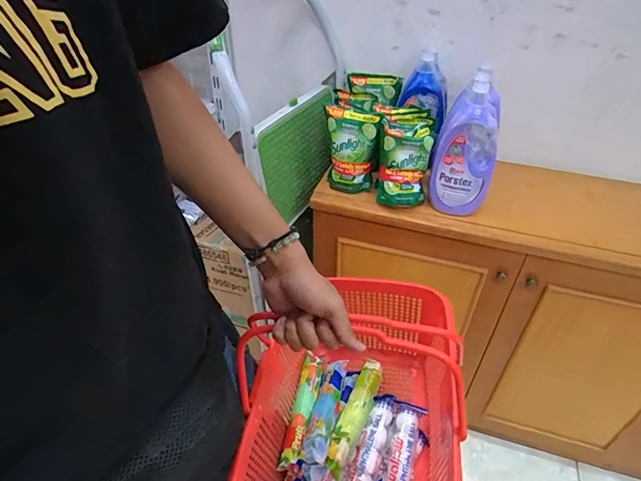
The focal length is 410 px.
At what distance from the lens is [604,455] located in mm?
1201

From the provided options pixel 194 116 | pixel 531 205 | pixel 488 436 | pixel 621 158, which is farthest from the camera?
pixel 488 436

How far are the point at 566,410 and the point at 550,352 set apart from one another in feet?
0.776

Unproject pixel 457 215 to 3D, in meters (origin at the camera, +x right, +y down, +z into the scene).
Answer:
(0.311, -0.057, 0.896)

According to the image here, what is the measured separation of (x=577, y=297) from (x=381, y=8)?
839 mm

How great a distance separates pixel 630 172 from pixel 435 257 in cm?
84.6

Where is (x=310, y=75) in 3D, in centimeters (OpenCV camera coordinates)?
(-2.7, -47.8, 117.3)

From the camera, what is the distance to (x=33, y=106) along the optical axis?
0.200 m

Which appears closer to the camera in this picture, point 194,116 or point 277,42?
point 194,116

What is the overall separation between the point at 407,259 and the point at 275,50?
28.51 inches

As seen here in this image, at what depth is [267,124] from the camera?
87.2 cm

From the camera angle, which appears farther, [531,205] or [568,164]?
[568,164]

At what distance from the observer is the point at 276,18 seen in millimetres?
1119

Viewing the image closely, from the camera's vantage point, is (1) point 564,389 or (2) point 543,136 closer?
(1) point 564,389

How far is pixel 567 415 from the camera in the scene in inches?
45.24

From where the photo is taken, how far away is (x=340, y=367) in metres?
0.787

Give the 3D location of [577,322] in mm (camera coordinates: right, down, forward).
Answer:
(626, 198, 951)

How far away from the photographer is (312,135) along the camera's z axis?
102.8 centimetres

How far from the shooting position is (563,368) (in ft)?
3.516

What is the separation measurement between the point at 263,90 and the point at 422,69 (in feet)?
1.867

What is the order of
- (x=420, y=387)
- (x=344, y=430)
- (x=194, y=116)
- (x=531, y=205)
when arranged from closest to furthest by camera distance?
1. (x=194, y=116)
2. (x=344, y=430)
3. (x=420, y=387)
4. (x=531, y=205)

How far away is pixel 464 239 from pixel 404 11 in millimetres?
580

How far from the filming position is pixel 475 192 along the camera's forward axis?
85.6 centimetres
